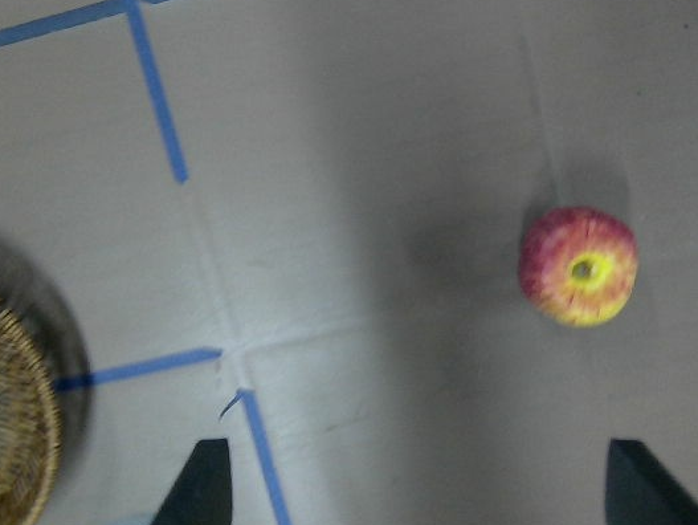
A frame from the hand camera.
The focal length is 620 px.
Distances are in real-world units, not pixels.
From pixel x=452, y=357 to pixel x=27, y=68 it is 13.3 in.
The estimated distance from pixel x=358, y=496 to pixel x=494, y=224 is 8.5 in.
The direct distance between pixel x=209, y=133 and pixel x=237, y=216 works out to 2.2 in.
Seen from the camera, pixel x=209, y=133 lies at a depth of 15.8 in.
In camera coordinates, pixel x=358, y=496 has a depth of 17.5 in.
